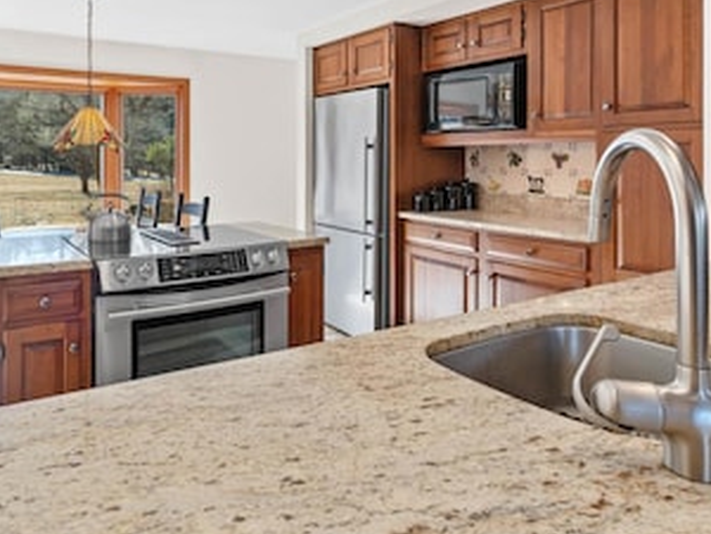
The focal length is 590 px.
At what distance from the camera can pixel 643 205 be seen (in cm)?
268

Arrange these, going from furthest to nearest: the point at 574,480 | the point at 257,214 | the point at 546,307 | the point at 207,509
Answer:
1. the point at 257,214
2. the point at 546,307
3. the point at 574,480
4. the point at 207,509

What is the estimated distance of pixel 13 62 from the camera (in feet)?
13.3

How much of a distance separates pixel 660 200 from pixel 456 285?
1.25 meters

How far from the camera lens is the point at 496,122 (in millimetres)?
3419

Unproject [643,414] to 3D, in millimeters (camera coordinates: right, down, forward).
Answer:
(282, 140, 694)

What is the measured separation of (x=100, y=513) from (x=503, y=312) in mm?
994

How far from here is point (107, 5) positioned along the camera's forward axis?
3416 mm

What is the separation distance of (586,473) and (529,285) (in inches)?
102

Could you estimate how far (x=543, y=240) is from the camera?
3.14m

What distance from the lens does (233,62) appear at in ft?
17.0

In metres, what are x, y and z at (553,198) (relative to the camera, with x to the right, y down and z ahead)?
(1.12, -0.44, 3.72)

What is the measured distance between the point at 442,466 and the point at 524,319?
66 centimetres

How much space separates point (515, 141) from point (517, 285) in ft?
2.65

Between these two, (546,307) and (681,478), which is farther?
(546,307)

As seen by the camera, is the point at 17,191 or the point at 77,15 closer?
the point at 77,15

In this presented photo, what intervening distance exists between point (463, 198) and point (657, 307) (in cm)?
266

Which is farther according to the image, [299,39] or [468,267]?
[299,39]

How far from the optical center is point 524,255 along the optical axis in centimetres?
322

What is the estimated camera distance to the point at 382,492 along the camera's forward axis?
638mm

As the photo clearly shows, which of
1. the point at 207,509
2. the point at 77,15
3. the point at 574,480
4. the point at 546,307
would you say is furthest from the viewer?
the point at 77,15

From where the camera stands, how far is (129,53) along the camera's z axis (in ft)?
15.1

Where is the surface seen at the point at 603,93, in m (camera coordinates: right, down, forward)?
(1.10, -0.81, 2.83)
